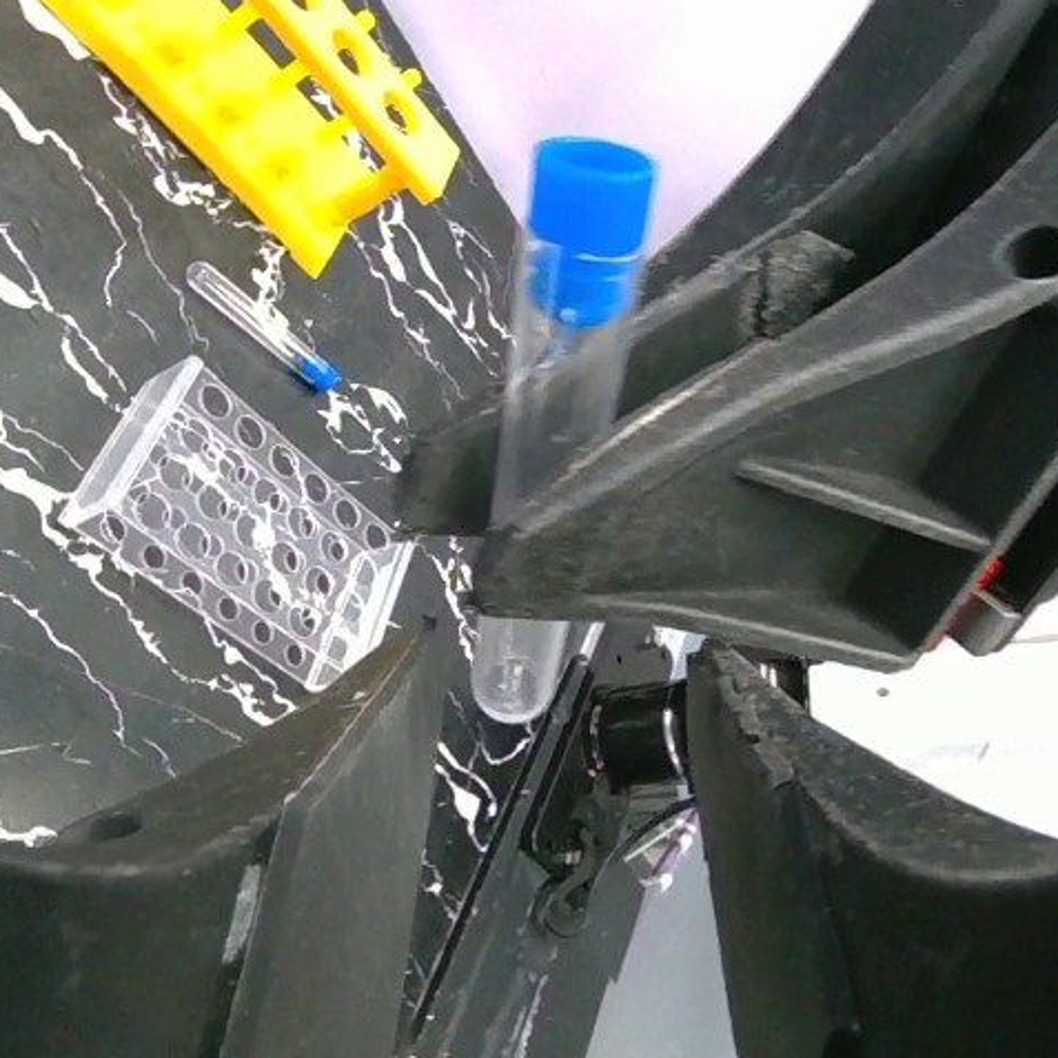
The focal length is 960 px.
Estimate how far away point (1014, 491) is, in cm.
13.9
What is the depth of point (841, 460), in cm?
13.4
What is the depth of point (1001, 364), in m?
0.140
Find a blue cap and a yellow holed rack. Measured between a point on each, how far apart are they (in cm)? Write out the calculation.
Blue cap: pixel (593, 176), depth ≈ 9.1 cm
Yellow holed rack: pixel (169, 38), depth ≈ 42.8 cm
Offset across the image ≈ 26.4 cm
Depth offset = 42.8 - 9.1 = 33.7 cm
Straight-line distance = √(offset across the image² + depth offset²) = √(26.4² + 33.7²) = 42.8 cm
